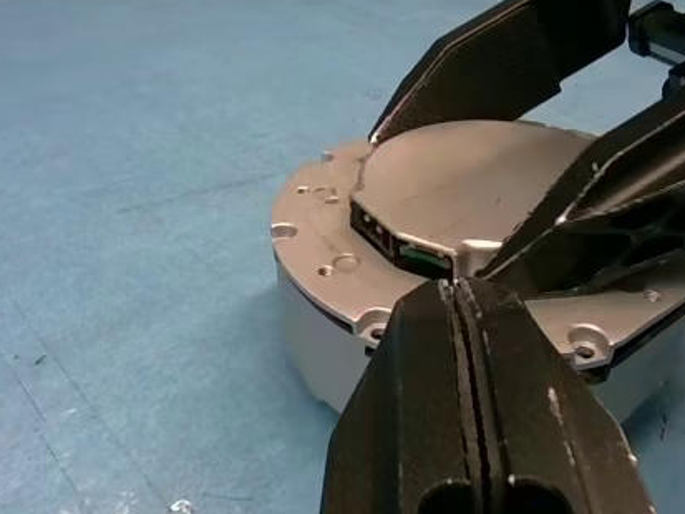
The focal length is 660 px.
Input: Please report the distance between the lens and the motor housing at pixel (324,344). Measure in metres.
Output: roughly 0.117 m
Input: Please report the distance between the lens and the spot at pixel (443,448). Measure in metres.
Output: roughly 0.063 m
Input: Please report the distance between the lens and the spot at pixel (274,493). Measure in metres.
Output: roughly 0.132 m
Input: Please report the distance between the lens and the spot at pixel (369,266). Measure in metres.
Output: roughly 0.119 m
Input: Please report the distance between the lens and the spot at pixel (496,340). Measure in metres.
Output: roughly 0.076 m
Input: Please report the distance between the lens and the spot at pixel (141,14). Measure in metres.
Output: roughly 0.325 m
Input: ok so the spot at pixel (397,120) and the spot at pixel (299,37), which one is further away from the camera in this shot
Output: the spot at pixel (299,37)
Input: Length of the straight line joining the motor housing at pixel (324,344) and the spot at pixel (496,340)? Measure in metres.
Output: roughly 0.047 m
